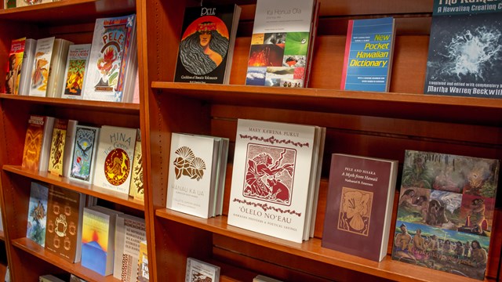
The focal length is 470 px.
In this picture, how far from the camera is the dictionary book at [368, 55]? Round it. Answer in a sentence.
The depth is 104 centimeters.
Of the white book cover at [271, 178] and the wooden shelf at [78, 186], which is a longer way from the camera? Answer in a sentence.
The wooden shelf sits farther back.
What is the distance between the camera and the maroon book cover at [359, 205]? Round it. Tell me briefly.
Maybe 103 centimeters.
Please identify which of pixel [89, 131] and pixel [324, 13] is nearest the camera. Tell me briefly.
Pixel [324, 13].
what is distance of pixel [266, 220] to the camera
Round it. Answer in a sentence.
Pixel [266, 220] sits about 112 centimeters away.
